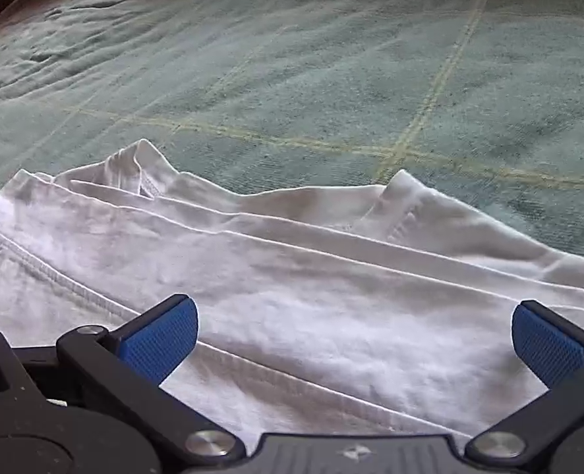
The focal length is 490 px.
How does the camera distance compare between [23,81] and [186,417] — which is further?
[23,81]

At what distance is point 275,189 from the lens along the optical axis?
0.222 m

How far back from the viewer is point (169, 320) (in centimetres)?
12.1

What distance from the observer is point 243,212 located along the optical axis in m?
0.230

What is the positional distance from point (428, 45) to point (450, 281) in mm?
181

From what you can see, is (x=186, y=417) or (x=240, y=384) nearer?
(x=186, y=417)

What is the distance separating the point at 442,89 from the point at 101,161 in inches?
9.21

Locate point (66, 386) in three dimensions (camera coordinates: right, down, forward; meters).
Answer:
(-0.044, 0.029, 0.085)

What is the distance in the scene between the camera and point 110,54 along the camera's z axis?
0.482 metres

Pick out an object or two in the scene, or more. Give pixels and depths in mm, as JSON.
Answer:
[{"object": "white T-shirt", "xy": [306, 296], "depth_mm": 188}, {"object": "green bedspread", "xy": [505, 79], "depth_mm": 240}]

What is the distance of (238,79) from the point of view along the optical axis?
1.089 ft

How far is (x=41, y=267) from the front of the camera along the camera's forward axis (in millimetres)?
260

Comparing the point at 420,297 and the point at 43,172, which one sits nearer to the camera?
the point at 420,297

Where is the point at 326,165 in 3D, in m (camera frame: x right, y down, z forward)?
(0.017, -0.035, 0.241)

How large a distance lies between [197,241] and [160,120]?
0.471 feet

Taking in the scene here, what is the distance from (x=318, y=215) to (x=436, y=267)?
0.056 meters

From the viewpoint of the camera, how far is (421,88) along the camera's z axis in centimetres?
25.8

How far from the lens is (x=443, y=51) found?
0.275 m
